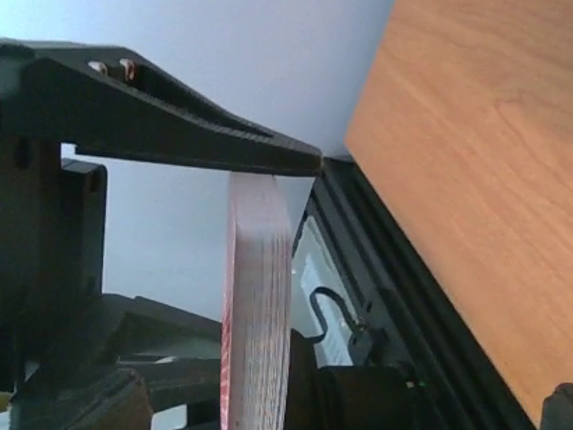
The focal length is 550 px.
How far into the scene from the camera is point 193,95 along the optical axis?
0.561 ft

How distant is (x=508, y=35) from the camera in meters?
0.319

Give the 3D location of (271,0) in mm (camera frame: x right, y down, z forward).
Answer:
(-14, -196, 502)

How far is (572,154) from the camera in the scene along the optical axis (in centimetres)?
26.0

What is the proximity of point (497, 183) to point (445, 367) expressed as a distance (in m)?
0.124

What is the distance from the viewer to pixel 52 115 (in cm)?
13.5

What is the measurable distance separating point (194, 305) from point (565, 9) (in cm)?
53.5

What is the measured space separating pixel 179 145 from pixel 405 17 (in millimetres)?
365

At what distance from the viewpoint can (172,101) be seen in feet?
0.563

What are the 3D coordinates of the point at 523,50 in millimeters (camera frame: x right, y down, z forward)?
(138, -96, 305)

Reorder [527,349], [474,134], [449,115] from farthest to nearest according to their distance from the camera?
[449,115] > [474,134] > [527,349]

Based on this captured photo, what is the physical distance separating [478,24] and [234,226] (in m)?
0.299

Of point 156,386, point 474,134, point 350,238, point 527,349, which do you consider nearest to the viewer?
point 156,386

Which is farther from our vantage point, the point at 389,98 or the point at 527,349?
the point at 389,98

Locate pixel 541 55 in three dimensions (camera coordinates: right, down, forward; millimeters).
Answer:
(141, -89, 290)

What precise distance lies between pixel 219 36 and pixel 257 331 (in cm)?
44.4

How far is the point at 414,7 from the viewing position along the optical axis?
1.429 feet

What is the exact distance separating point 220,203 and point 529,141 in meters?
0.386

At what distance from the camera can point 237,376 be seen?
0.120 m

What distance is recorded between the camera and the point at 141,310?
196 mm

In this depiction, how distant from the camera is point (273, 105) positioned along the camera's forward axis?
0.559 m

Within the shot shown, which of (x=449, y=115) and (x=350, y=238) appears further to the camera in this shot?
(x=350, y=238)

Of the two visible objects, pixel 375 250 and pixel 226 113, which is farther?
pixel 375 250
